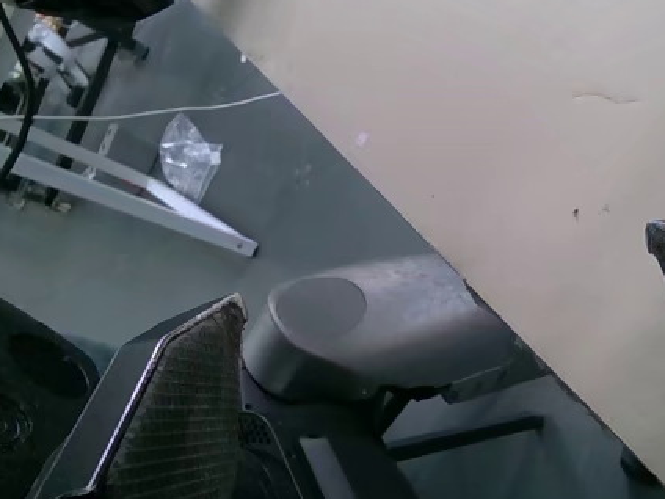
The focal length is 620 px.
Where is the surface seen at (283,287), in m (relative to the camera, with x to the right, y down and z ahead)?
(-0.030, 0.024, 0.395)

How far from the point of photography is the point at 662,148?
0.129m

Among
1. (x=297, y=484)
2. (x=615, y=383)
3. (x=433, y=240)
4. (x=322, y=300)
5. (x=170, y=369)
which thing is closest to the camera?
(x=170, y=369)

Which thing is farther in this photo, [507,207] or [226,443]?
[507,207]

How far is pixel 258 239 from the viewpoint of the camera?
1457 millimetres

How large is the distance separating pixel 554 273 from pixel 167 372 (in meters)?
0.092

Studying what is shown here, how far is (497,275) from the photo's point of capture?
14.6cm

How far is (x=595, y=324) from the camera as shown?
12.5cm

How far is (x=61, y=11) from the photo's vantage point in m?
0.328

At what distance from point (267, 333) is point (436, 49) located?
0.748 feet

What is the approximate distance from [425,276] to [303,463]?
0.155 metres

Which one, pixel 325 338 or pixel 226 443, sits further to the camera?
pixel 325 338

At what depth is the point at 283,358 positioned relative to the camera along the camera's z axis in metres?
0.364

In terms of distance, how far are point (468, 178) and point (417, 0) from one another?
0.251ft

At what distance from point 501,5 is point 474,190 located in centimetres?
6.1

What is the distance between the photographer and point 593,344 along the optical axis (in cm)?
12.4

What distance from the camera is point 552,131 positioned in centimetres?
15.1

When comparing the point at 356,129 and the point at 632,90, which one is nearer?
the point at 632,90

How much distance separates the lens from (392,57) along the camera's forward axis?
0.203 metres

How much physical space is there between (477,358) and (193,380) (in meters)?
0.344

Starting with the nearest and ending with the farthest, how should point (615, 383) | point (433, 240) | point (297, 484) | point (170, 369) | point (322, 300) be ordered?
point (170, 369) < point (615, 383) < point (433, 240) < point (297, 484) < point (322, 300)

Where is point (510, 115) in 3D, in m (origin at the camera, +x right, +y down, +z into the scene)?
(0.047, -0.036, 0.162)

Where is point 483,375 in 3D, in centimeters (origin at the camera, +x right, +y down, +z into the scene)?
(10.6, 8.8, 42.3)
